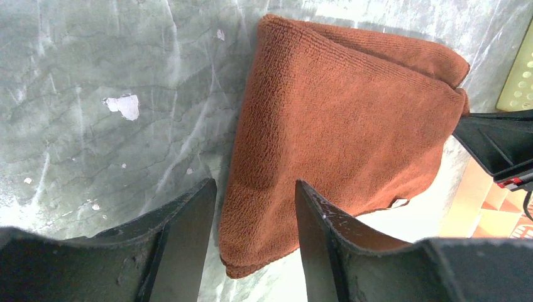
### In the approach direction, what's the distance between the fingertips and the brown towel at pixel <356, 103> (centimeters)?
Looks like 6.7 centimeters.

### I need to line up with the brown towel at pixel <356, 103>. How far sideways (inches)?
About 2.7 inches to the right, I think.

